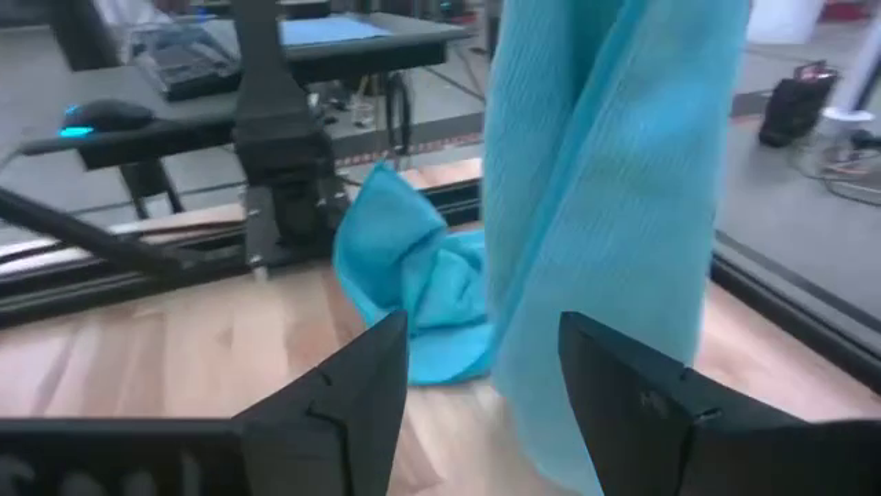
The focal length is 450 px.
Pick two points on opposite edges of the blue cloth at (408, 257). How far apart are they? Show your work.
Actual span ≈ 15.9 cm
Opposite edges: (401, 177), (421, 383)
Apparent span = √((421 - 401)² + (383 - 177)²) = 207 px
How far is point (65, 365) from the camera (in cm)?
37.2
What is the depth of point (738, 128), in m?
3.15
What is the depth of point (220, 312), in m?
0.42
